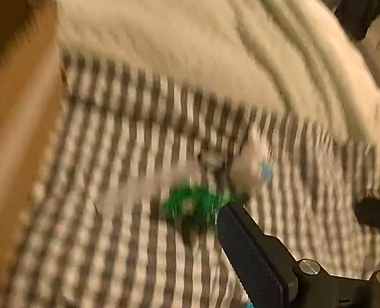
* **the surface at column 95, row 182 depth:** 0.30 m
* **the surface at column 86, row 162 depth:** 0.30 m
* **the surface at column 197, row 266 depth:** 0.28 m
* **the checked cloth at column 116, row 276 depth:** 0.24 m
